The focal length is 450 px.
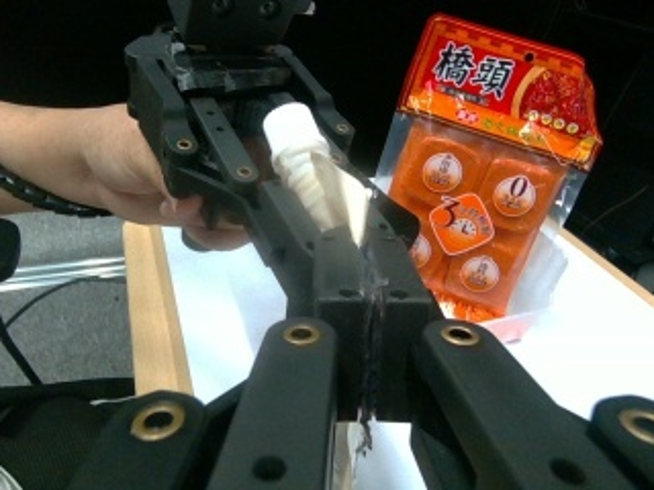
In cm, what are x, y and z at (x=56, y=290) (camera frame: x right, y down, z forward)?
(-80.0, 13.6, 127.5)

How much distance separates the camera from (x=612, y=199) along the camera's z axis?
4.844 feet

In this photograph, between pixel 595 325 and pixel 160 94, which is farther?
pixel 595 325

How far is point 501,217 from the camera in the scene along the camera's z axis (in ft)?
1.37

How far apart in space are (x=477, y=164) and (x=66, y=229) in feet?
4.89

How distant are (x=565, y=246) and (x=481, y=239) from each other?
0.23 metres

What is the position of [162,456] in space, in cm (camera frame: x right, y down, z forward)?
(-1.9, 2.4, 5.0)

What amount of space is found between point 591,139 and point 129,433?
0.45 metres

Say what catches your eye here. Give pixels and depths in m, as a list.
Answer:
- cap (289, 127): 0.166 m

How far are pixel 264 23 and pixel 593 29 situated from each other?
142.6cm

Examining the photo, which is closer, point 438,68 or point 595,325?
point 438,68

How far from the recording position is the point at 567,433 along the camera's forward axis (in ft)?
0.18

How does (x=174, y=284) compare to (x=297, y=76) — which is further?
(x=174, y=284)

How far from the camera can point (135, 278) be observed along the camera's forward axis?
1.522 feet

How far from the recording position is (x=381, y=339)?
82 millimetres

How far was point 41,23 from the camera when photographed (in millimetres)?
797

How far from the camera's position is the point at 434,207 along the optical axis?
0.42m

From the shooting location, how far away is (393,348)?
0.08 metres
